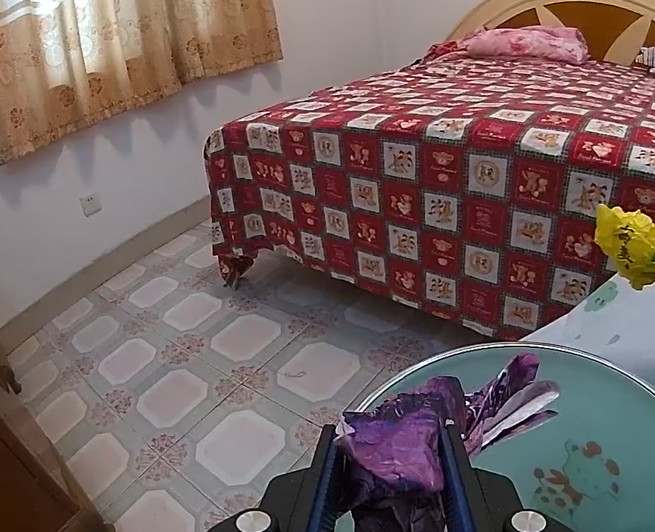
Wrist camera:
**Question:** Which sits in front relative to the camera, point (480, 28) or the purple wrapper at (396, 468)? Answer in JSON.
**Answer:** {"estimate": "purple wrapper at (396, 468)"}

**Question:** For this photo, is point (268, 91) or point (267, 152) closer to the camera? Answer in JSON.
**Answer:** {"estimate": "point (267, 152)"}

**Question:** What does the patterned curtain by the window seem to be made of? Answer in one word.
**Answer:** Fabric

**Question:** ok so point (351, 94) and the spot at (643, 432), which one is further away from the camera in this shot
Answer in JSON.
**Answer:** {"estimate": "point (351, 94)"}

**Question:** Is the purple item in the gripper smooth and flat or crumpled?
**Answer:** The purple item is crumpled.

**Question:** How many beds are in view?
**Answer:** There is one bed in view.

